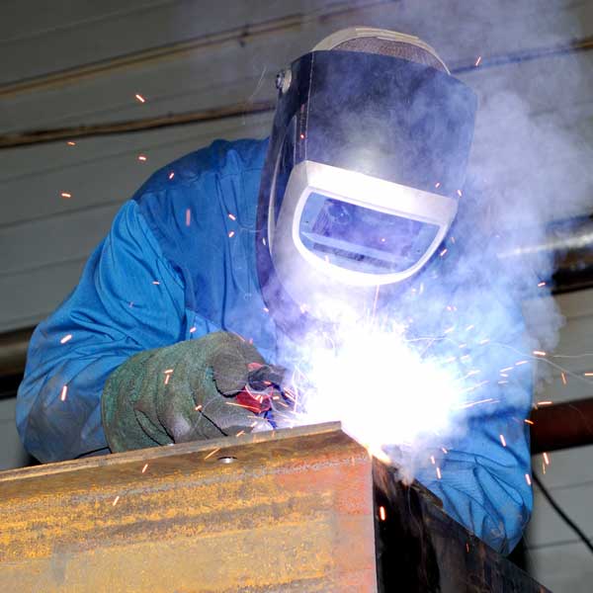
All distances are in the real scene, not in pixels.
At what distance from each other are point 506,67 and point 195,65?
3.92 ft

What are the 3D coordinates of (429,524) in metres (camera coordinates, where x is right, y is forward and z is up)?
(0.15, 1.06, -0.26)

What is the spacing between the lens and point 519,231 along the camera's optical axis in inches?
108

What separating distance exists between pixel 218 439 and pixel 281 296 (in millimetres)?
971

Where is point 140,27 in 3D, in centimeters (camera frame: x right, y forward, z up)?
(-62, 369, 107)

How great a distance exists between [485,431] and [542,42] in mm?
1770

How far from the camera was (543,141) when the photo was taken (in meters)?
3.20

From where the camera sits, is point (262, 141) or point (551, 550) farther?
point (551, 550)

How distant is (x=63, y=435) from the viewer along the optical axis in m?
1.84

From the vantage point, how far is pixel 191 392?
4.51 ft

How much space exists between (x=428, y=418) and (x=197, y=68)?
218 centimetres

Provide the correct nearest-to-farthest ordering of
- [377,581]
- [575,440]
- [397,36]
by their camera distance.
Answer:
[377,581]
[397,36]
[575,440]

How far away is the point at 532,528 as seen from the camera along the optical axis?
3.10 meters

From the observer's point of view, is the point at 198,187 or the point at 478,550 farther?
the point at 198,187

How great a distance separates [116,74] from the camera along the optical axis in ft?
12.2

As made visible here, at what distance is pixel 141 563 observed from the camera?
954 millimetres

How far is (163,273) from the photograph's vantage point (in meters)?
2.19

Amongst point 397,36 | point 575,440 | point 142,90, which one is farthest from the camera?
point 142,90

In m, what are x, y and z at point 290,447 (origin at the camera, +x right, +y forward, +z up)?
(-0.01, 0.98, -0.16)

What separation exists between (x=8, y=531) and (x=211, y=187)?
1.34 metres

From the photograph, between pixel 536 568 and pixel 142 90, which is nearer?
pixel 536 568

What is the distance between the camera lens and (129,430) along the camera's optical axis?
151 cm

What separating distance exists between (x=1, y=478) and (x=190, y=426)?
0.37 metres
